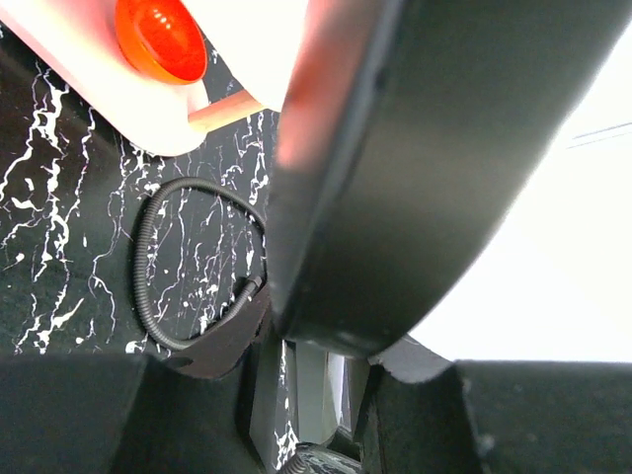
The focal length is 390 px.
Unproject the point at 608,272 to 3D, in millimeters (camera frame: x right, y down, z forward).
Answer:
(575, 62, 751)

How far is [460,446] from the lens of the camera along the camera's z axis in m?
0.037

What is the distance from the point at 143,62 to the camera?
15.94 inches

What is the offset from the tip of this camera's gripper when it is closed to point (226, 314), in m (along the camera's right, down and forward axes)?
(-0.124, 0.083, 0.386)

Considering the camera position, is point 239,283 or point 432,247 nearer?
point 432,247

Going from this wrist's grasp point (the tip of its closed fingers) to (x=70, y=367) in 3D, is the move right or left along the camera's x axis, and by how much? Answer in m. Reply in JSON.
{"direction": "left", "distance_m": 0.020}

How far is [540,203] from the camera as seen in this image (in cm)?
85.7

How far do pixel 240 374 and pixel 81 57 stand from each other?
0.441 m

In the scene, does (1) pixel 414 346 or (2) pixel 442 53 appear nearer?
(2) pixel 442 53

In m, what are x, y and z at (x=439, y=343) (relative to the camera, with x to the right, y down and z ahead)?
(0.274, 0.229, 0.858)

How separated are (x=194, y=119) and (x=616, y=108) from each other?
0.815 meters

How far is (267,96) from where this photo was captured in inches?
14.72

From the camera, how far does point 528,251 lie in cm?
83.6

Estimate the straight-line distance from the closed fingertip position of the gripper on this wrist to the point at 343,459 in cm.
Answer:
15.0

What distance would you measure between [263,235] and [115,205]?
274 millimetres

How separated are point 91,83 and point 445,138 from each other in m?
0.445

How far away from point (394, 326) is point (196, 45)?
494mm

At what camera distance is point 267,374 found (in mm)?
94

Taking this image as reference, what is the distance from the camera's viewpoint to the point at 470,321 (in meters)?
0.843

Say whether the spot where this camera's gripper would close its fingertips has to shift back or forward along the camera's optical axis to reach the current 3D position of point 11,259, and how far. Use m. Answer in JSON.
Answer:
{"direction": "forward", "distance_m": 0.171}

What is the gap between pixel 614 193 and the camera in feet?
2.599

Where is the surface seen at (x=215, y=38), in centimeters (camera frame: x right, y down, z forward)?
(-8.6, -17.2, 32.3)

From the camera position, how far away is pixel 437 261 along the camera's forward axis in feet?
0.203

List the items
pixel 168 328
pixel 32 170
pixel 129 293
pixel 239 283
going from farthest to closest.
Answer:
1. pixel 239 283
2. pixel 168 328
3. pixel 129 293
4. pixel 32 170

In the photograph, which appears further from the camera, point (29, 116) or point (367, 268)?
point (29, 116)

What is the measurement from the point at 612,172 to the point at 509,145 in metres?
0.975

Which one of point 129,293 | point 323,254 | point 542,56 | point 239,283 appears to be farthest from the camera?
point 239,283
